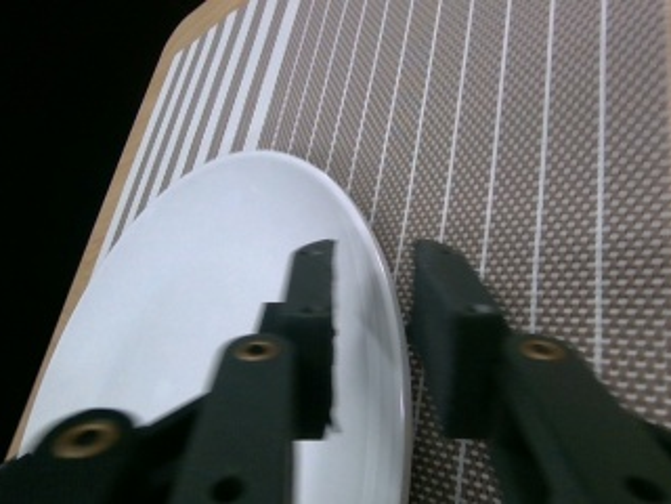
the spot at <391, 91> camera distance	15.7 centimetres
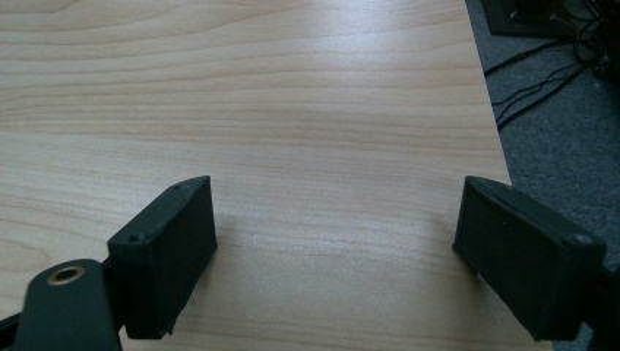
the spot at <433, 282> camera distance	9.7 centimetres
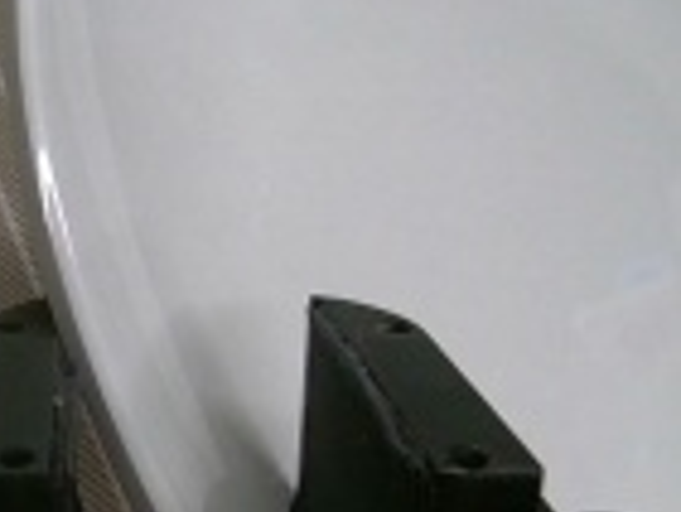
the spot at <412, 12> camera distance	19.6 centimetres
